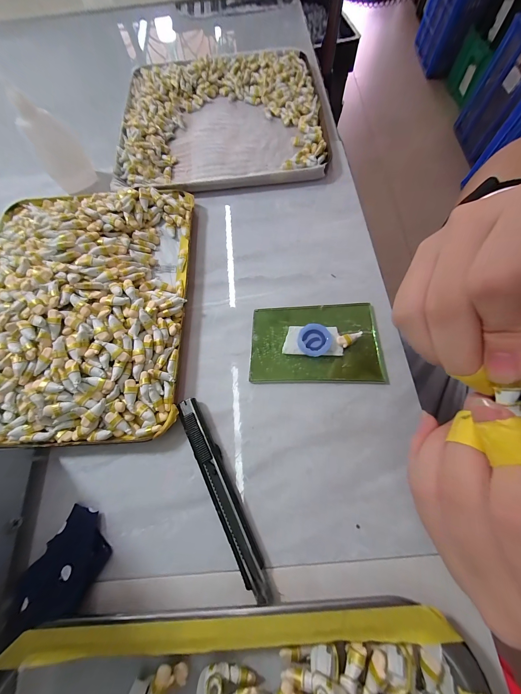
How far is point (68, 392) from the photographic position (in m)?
0.18

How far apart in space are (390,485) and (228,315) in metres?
0.18

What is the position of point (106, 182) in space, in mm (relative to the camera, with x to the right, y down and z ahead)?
(-185, -198, 291)

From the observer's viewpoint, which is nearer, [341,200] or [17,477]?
[17,477]

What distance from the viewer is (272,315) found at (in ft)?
0.70

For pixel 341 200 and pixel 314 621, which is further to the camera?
pixel 341 200

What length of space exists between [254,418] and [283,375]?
0.132 ft

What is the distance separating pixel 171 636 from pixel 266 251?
28.1 centimetres

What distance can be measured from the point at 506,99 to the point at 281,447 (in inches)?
70.58

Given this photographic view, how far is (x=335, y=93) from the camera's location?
1.22m

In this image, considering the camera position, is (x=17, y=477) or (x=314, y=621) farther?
(x=17, y=477)

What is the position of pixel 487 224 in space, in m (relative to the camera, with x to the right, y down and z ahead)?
(0.090, -0.049, 0.096)

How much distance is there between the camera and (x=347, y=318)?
0.680ft

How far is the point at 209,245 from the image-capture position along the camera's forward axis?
0.25 meters

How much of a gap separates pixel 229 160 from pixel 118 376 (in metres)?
0.26

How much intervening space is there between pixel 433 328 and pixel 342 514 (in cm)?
13.6

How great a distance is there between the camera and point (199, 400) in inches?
7.62

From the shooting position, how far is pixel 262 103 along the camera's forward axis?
1.011 ft

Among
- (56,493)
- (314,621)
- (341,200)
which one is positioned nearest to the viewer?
(314,621)

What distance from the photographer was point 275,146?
11.23 inches

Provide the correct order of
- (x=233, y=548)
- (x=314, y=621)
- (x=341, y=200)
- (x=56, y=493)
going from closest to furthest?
1. (x=314, y=621)
2. (x=233, y=548)
3. (x=56, y=493)
4. (x=341, y=200)

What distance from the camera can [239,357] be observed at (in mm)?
204

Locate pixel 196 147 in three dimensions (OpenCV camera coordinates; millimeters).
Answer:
(-75, -235, 284)
